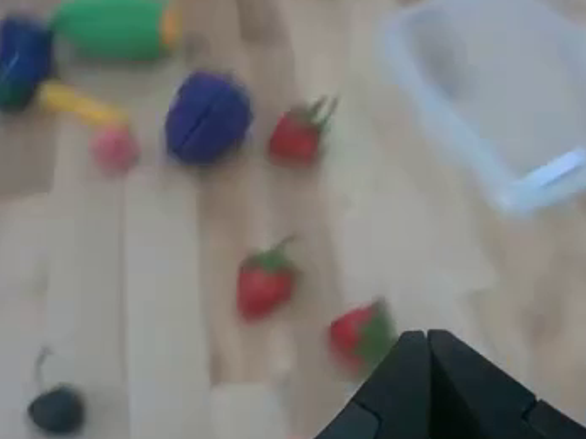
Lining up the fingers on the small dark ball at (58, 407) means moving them 17 cm left and 11 cm down.
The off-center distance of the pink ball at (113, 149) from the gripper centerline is 18 cm left.
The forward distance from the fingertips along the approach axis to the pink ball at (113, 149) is 25 cm.
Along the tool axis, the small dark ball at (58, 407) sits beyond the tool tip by 13 cm.
